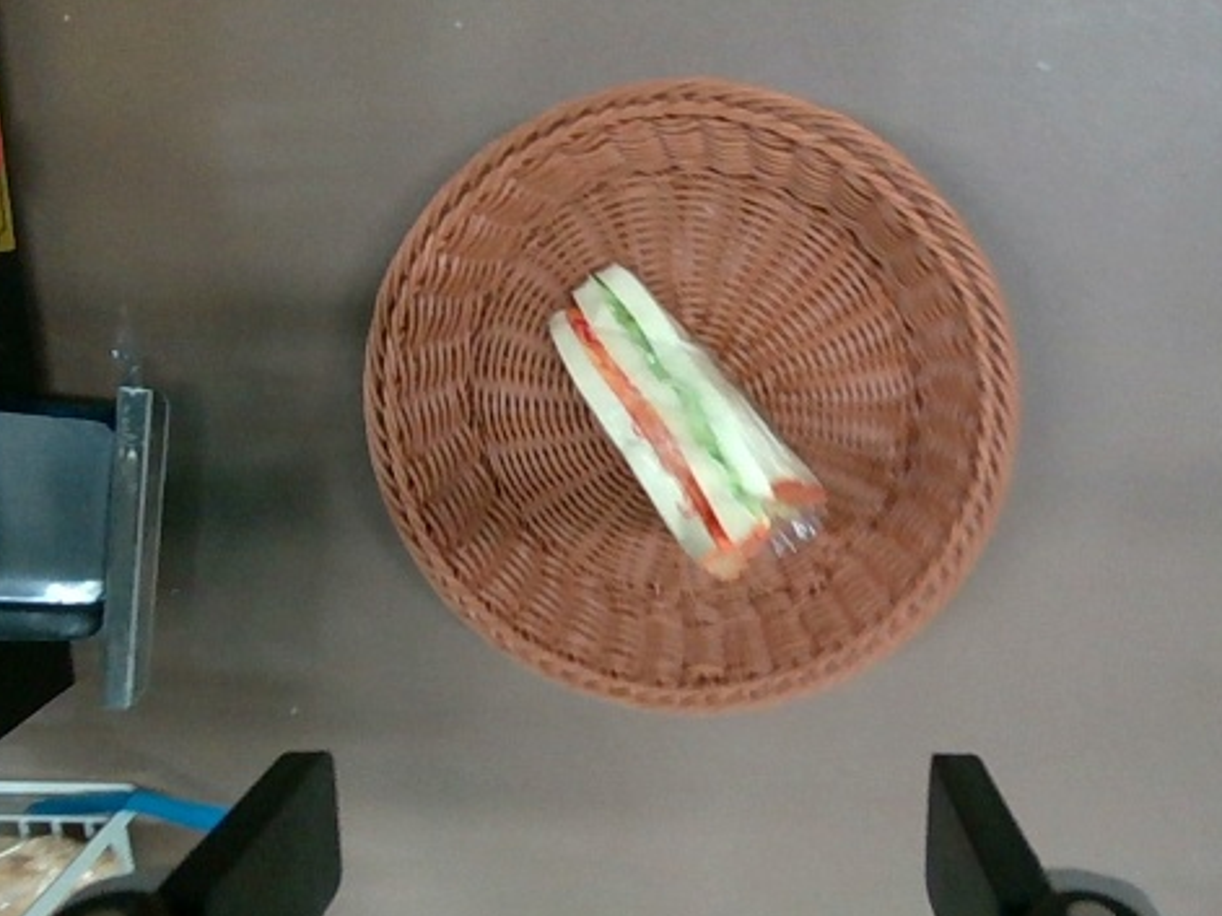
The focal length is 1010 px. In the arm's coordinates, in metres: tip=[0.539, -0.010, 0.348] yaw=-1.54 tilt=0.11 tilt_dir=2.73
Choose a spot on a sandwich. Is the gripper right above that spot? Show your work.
Sandwich: pixel (735, 496)
Spot straight below the gripper: (710, 410)
Gap right in the picture: about 0.010 m
Gap up in the picture: about -0.028 m
Picture right, in the arm's axes = (cos(yaw), sin(yaw)) = (cos(-1.54), sin(-1.54)) = (0.031, -1.000)
Picture up, in the arm's axes = (-sin(yaw), cos(yaw)) = (1.000, 0.031)
Move = gap right * picture right + gap up * picture up = 0.010 * (0.031, -1.000) + (-0.028) * (1.000, 0.031) = (-0.028, -0.011) m
Target = tip + move = (0.539, -0.010) + (-0.028, -0.011) = (0.511, -0.021) m
Distance to move = sqrt((-0.028)^2 + (-0.011)^2) = 0.030 m
Lined up (within 0.02 m)? 0.030 >= 0.02, so no
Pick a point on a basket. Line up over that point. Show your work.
Basket: pixel (839, 289)
Spot straight below the gripper: (710, 410)
Gap right in the picture: about 0.057 m
Gap up in the picture: about 0.040 m
Picture right, in the arm's axes = (cos(yaw), sin(yaw)) = (cos(-1.54), sin(-1.54)) = (0.031, -1.000)
Picture up, in the arm's axes = (-sin(yaw), cos(yaw)) = (1.000, 0.031)
Move = gap right * picture right + gap up * picture up = 0.057 * (0.031, -1.000) + 0.040 * (1.000, 0.031) = (0.042, -0.056) m
Target = tip + move = (0.539, -0.010) + (0.042, -0.056) = (0.581, -0.066) m
Distance to move = sqrt(0.042^2 + (-0.056)^2) = 0.070 m
Lined up before moving (within 0.02 m)? 0.070 >= 0.02, so no
